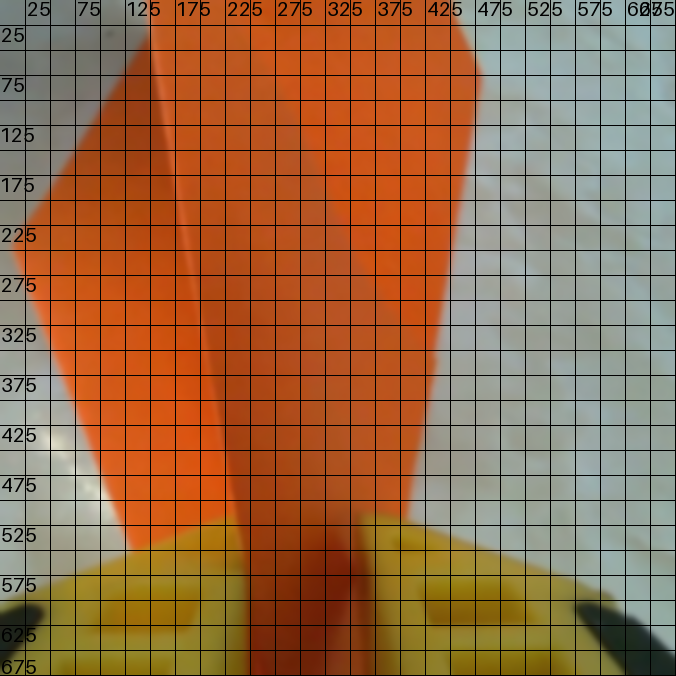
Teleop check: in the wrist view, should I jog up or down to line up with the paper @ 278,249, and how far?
4.1cm up
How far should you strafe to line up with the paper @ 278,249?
0.5cm to the left
